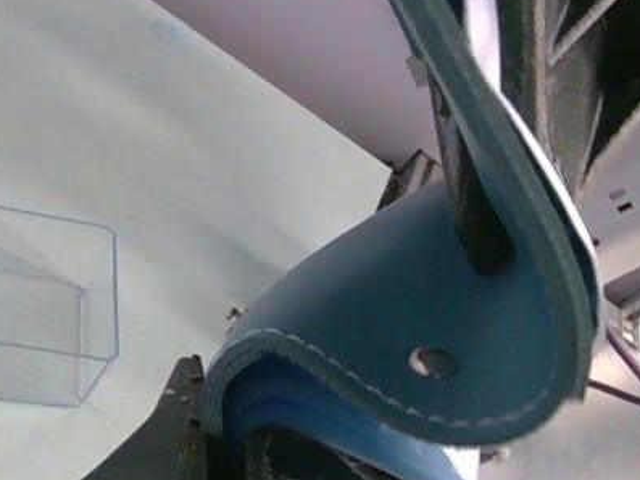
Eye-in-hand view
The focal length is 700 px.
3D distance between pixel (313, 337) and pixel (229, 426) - 0.023 meters
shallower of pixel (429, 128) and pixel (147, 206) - Pixel (147, 206)
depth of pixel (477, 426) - 0.080 meters
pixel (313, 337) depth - 0.088 meters
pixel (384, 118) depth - 0.782 meters
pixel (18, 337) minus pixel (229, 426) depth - 0.303 meters
